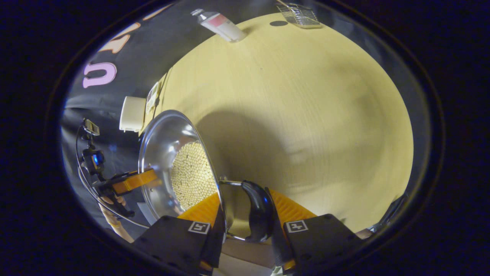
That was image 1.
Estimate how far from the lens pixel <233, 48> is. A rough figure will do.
roughly 0.24 meters

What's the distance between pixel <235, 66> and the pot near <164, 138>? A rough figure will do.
roughly 0.24 meters

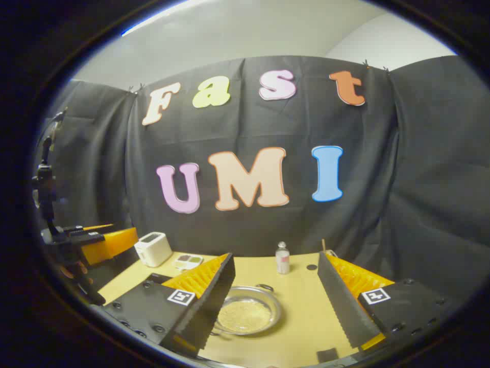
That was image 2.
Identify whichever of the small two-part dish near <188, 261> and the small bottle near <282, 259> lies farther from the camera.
the small two-part dish

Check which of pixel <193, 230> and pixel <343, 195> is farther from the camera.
pixel <193, 230>

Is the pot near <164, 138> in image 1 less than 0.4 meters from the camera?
yes

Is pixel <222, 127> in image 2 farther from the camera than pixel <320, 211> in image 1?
yes

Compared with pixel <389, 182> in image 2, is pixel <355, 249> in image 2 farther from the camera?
yes

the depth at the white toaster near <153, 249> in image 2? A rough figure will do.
roughly 0.73 meters

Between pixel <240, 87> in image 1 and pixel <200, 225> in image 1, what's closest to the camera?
pixel <200, 225> in image 1

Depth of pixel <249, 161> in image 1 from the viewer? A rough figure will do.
roughly 0.21 meters

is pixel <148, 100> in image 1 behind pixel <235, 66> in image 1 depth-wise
yes

